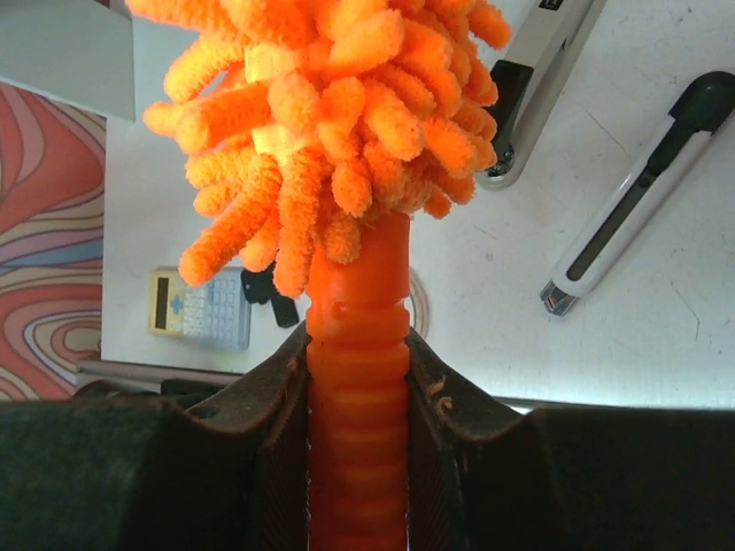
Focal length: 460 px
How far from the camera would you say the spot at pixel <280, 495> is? around 7.3 centimetres
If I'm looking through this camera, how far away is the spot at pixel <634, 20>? around 29.1 centimetres
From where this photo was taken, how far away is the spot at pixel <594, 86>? around 30.2 centimetres
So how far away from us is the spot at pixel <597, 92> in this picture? around 30.1 centimetres
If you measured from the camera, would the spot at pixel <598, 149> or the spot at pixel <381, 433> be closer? the spot at pixel <381, 433>
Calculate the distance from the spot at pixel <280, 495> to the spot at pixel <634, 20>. around 35.2 centimetres
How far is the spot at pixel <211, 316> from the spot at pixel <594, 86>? around 39.4 centimetres
